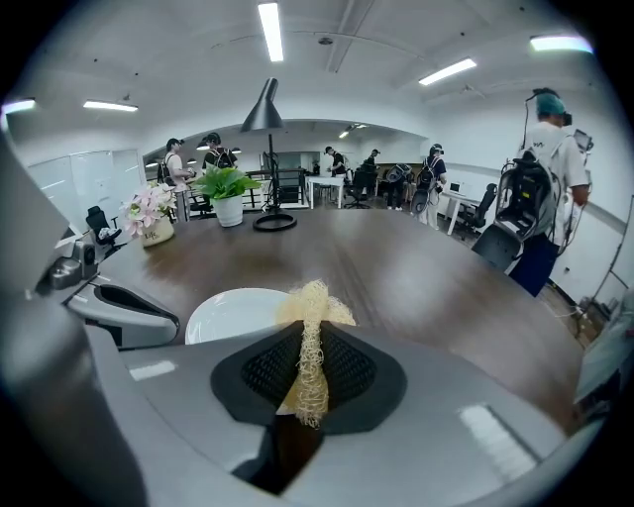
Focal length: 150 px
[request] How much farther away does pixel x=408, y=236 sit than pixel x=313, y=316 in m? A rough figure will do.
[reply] ~0.27m
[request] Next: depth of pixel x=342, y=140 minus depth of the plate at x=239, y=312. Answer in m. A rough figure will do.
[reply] ~3.66m
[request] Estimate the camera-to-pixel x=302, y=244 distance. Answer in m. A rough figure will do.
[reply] ~0.34m
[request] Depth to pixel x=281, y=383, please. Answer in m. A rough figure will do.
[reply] ~0.08m
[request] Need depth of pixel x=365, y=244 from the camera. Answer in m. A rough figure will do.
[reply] ~0.34m
